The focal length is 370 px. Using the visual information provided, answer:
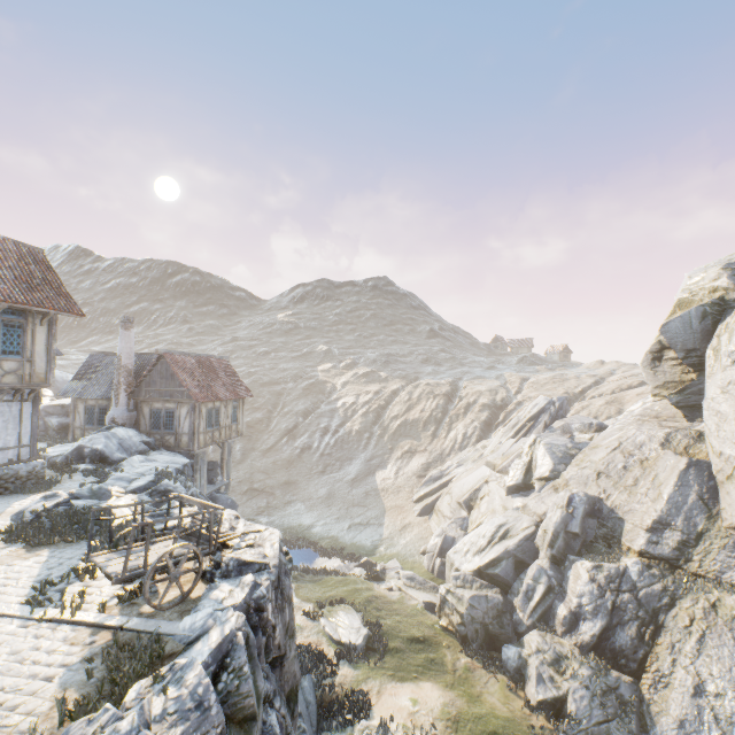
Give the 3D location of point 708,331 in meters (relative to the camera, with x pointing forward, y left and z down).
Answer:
(19.44, -18.01, -1.91)

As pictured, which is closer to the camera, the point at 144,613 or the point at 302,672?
the point at 144,613

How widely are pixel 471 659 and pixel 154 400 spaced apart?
72.5 feet

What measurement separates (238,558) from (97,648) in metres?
2.67

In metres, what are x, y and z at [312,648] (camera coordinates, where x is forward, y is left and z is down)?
(16.44, 2.44, 12.56)

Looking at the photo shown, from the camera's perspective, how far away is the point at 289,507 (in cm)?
3762

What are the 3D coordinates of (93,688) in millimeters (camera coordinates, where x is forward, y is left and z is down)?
(5328, 3971, 4654)

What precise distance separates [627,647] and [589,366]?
63739 mm

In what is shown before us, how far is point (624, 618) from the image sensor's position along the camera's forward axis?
618 inches

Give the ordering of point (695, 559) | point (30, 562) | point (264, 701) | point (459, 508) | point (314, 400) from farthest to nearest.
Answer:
point (314, 400)
point (459, 508)
point (695, 559)
point (30, 562)
point (264, 701)

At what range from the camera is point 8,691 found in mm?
5238

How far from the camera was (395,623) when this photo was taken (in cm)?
1939

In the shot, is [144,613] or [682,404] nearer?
[144,613]

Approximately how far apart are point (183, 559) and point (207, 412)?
17.2 metres

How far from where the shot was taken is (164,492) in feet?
46.6

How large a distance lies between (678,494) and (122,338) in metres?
31.0

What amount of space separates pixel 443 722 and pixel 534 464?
1788 cm

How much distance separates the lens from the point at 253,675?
632cm

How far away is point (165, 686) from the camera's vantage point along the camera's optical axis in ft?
16.6

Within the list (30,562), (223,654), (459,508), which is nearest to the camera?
(223,654)

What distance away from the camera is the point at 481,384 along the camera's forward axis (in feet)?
199

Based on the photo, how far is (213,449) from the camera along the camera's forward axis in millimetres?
46188
